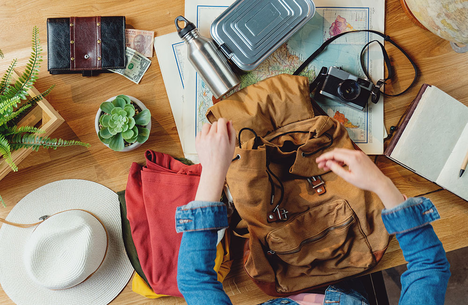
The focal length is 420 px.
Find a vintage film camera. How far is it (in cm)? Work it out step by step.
Position in the image: (346, 87)
Endpoints: (316, 78), (378, 98)
Span in the image = √((378 - 316)² + (98 - 78)²) = 65 px
Real span ≈ 15.1 cm
Distance = focal length × real span / span in the image = 420 × 15.1 / 65 = 97.6 cm
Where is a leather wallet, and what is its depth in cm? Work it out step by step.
Position in the image: (85, 44)
Endpoints: (47, 48), (124, 41)
Span in the image = √((124 - 47)² + (48 - 41)²) = 77 px
Real span ≈ 17.3 cm
Distance = focal length × real span / span in the image = 420 × 17.3 / 77 = 94.4 cm
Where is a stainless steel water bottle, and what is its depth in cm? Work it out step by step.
Position in the image: (207, 60)
Endpoints: (177, 17), (229, 91)
Span in the image = √((229 - 177)² + (91 - 17)²) = 90 px
Real span ≈ 19.8 cm
Distance = focal length × real span / span in the image = 420 × 19.8 / 90 = 92.4 cm
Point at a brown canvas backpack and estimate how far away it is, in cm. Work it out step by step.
Position in the image: (296, 190)
Endpoints: (257, 83), (330, 282)
Span in the image = √((330 - 257)² + (282 - 83)²) = 212 px
Real span ≈ 45.2 cm
Distance = focal length × real span / span in the image = 420 × 45.2 / 212 = 89.5 cm
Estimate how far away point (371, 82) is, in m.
0.956
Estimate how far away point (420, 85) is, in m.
0.979
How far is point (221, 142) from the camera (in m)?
0.710
